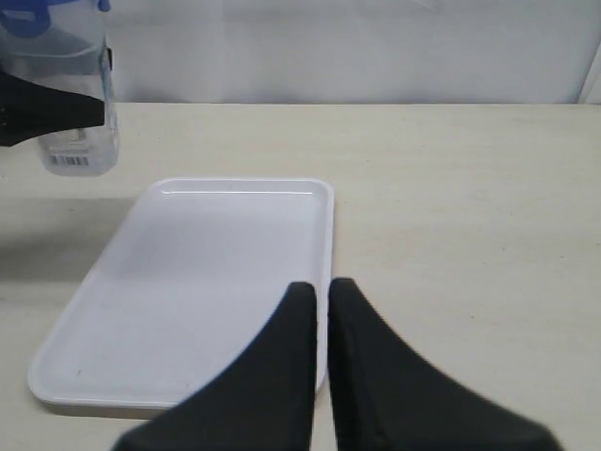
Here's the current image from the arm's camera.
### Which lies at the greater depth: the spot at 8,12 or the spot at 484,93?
The spot at 484,93

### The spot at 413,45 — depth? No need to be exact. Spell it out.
Sixty-four centimetres

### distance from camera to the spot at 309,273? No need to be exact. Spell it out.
Forty-one centimetres

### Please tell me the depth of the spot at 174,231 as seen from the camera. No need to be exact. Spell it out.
Forty-seven centimetres

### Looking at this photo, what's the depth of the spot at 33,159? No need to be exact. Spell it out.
Sixty centimetres

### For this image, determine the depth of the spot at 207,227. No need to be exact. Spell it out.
Forty-seven centimetres

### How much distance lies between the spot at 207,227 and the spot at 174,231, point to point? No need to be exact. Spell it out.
Three centimetres

